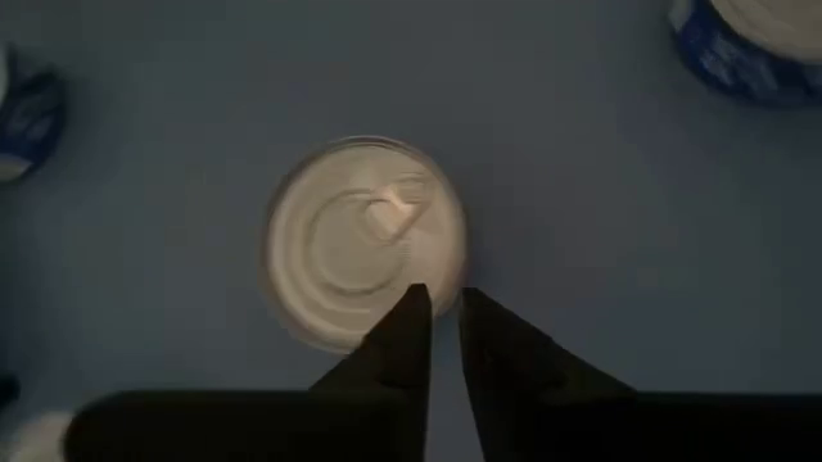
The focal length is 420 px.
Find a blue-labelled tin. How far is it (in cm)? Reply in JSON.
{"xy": [32, 85], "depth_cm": 23.4}
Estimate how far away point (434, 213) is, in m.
0.132
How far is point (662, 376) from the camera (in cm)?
15.9
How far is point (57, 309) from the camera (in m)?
0.232
